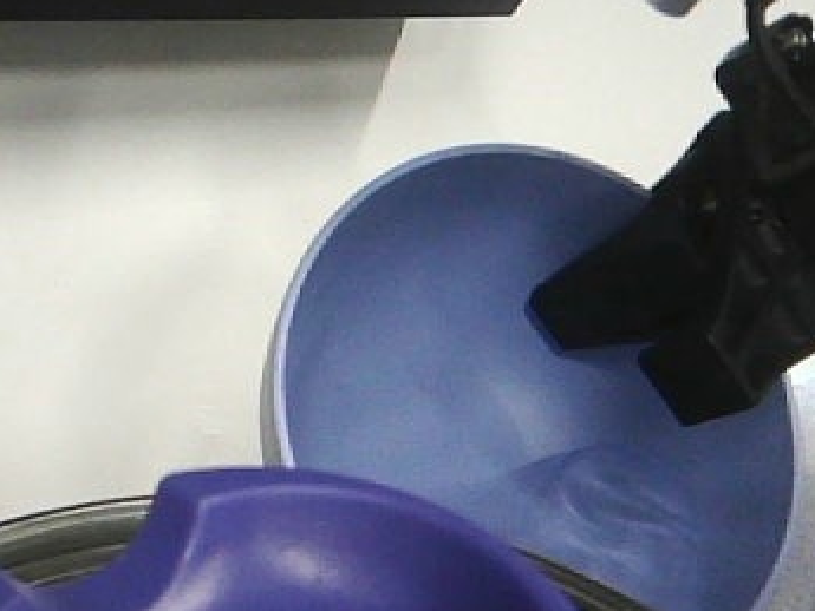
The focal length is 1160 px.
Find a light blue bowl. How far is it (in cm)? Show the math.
Location: (416, 378)
Edges: (306, 260), (795, 463)
Size in pixels = √((795 − 306)² + (463 − 260)²) = 529 px
True size ≈ 15.2 cm
Depth = focal length × true size ÷ size in pixels = 1160 × 15.2 ÷ 529 = 33.3 cm
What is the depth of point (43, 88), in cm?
46.0
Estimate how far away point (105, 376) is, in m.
0.52
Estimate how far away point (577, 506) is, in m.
0.36
